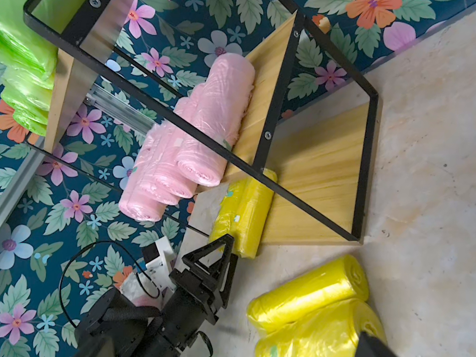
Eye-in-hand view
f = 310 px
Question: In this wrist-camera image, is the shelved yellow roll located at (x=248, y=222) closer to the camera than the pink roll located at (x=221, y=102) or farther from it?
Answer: farther

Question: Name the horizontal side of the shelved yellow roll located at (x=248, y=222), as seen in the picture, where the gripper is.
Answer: left

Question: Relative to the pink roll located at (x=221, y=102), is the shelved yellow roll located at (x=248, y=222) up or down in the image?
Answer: down

